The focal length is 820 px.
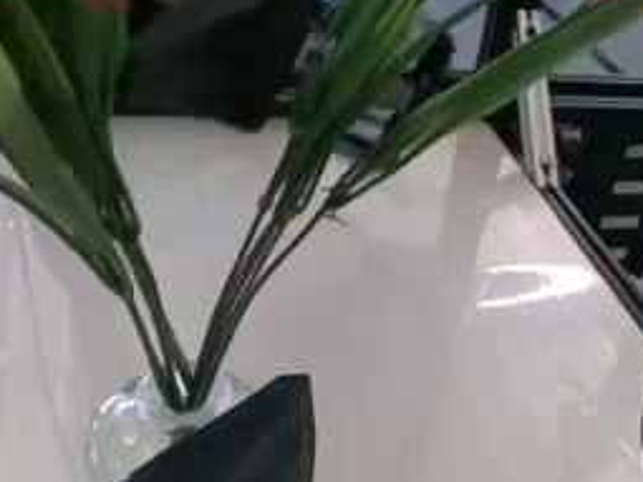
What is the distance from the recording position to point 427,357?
1.577ft

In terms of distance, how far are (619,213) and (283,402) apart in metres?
0.820

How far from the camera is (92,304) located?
1.598 ft

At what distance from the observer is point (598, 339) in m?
0.511

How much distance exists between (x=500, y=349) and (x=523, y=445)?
0.076 m

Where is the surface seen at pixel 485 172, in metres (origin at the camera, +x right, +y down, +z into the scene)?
(0.138, -0.057, 0.676)

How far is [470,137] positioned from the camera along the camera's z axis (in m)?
0.726

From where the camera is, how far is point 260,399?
9.8cm

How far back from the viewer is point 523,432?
0.437 m

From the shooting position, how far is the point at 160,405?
0.305m

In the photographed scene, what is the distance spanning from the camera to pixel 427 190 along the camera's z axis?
64.0 centimetres

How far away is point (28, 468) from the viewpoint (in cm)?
38.7

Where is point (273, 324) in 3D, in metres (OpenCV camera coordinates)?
(-0.027, 0.050, 0.490)

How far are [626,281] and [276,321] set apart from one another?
0.850 feet

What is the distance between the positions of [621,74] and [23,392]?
66.5 centimetres

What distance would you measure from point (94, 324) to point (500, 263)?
0.274m

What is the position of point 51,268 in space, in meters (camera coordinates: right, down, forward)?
(-0.160, 0.017, 0.508)
